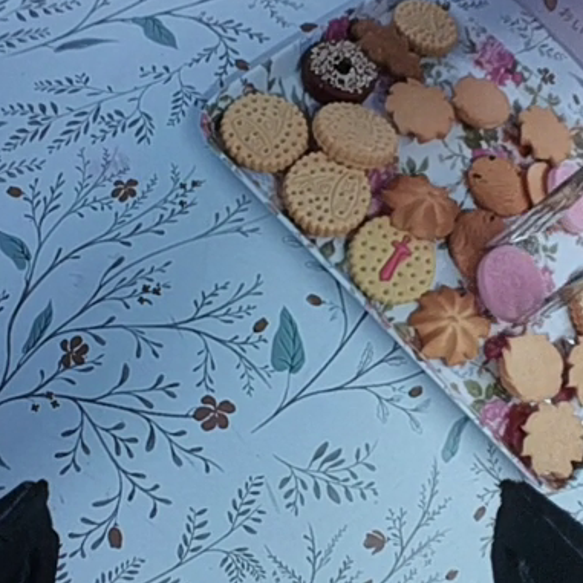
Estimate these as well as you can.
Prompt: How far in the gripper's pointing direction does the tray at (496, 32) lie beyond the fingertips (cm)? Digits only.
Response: 32.5

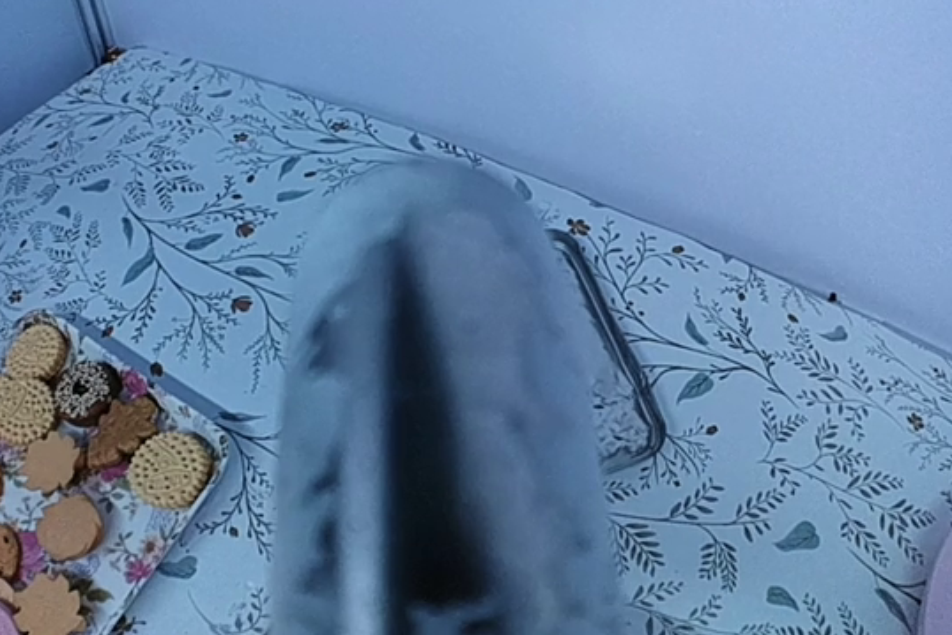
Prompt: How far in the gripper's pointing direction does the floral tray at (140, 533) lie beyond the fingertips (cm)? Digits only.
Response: 13.1

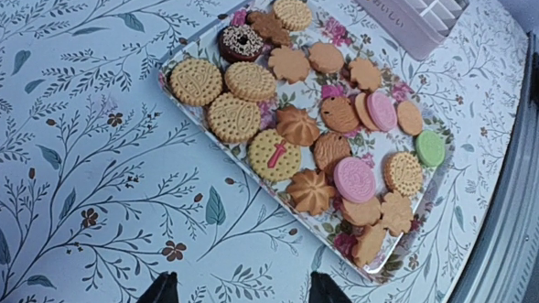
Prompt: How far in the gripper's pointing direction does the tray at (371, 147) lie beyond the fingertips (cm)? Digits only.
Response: 20.5

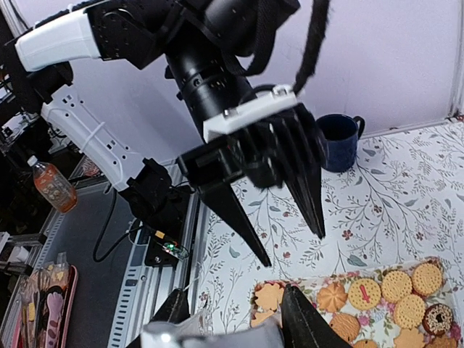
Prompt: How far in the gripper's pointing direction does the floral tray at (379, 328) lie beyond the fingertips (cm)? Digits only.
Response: 6.7

